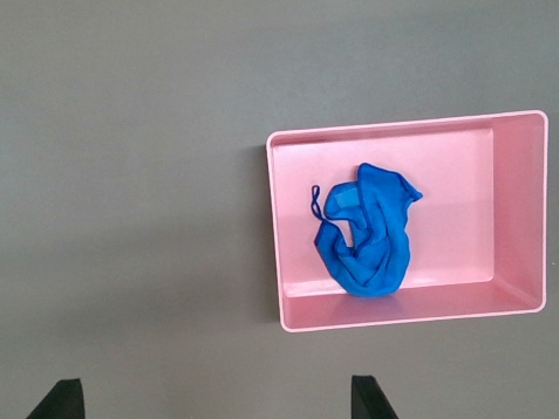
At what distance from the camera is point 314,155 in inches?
24.65

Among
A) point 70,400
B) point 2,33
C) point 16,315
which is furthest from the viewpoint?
point 16,315

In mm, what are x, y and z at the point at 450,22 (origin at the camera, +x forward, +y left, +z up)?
(612, -223, 244)

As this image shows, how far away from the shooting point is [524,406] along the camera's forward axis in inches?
27.15

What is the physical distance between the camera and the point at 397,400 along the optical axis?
0.680 m

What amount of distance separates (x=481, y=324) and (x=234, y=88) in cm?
48.5

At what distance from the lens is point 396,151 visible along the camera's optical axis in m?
0.631

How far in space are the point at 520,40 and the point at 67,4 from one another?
0.599 meters

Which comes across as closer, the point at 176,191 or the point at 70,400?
the point at 70,400

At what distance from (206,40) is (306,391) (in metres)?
0.519

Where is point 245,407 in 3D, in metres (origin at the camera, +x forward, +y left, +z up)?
(0.670, 0.051, -0.299)

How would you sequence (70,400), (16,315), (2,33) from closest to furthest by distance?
(70,400) < (2,33) < (16,315)

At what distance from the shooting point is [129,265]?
0.633 m

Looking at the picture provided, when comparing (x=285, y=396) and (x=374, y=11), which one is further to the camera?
(x=285, y=396)

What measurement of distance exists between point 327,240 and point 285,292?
0.315ft

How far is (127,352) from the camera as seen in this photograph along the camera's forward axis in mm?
650

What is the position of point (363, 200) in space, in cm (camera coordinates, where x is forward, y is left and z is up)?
(60.7, -11.0, 1.1)

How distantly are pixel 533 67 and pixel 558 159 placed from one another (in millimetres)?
129

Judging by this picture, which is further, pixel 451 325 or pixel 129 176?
pixel 451 325

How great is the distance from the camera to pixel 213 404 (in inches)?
26.27

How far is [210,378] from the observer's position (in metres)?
0.662

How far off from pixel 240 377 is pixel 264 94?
409mm

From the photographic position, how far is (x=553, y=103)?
2.074 feet
